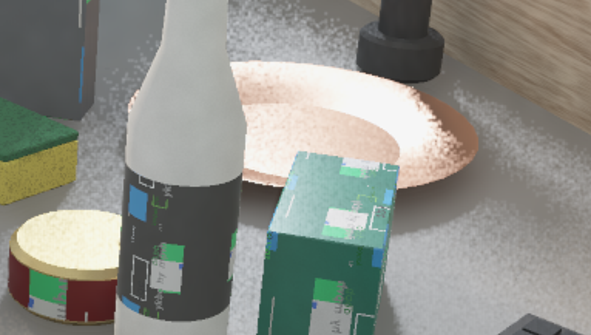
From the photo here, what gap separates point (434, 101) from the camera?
115.7 cm

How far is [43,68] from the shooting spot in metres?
1.08

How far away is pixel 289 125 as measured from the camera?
111.9 cm

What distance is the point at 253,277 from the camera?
89.4 centimetres

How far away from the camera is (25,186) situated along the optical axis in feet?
3.13

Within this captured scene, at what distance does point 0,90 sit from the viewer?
43.02 inches

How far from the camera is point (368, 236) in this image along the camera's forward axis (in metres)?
0.79

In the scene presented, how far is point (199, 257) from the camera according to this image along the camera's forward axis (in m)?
0.74
